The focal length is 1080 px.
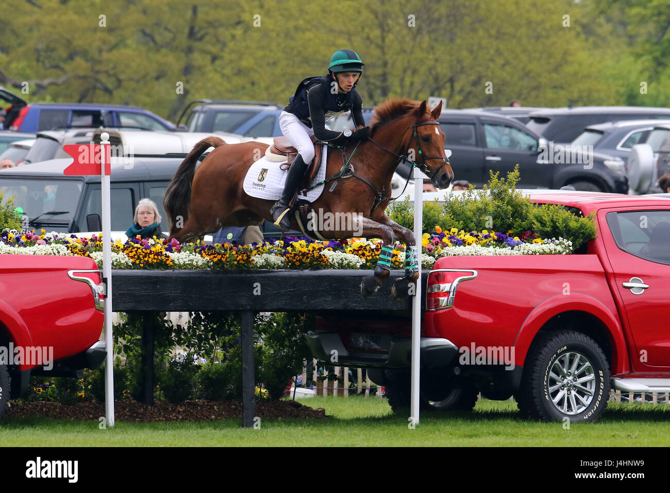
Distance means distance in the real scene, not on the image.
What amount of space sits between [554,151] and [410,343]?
14252 millimetres

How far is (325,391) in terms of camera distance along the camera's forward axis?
471 inches

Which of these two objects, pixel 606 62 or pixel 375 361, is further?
pixel 606 62

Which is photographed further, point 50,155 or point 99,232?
point 50,155

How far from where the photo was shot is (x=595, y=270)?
343 inches

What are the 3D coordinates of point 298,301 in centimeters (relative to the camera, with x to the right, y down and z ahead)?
(-29, 44, 862)

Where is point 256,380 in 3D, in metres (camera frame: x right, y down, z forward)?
(-0.70, 1.19, 9.62)

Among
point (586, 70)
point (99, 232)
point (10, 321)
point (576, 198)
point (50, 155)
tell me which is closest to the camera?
point (10, 321)

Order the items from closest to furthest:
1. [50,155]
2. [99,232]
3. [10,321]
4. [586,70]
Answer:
[10,321] < [99,232] < [50,155] < [586,70]

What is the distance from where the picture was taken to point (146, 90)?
43.6 meters

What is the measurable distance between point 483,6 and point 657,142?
1715 cm

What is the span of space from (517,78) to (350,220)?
30.7m

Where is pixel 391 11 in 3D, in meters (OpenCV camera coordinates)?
(1.91, -7.90, 36.28)

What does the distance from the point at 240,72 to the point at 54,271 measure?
33.8 m

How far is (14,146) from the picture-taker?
20.5 meters

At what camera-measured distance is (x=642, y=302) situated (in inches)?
344

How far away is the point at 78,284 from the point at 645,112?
20.8 metres

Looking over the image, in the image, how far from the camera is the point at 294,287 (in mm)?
8633

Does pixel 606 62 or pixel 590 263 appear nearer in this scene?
pixel 590 263

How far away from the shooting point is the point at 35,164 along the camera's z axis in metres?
13.9

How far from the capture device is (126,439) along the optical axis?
25.3 ft

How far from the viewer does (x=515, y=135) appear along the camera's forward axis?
22.4 metres

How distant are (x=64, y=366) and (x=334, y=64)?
326 cm
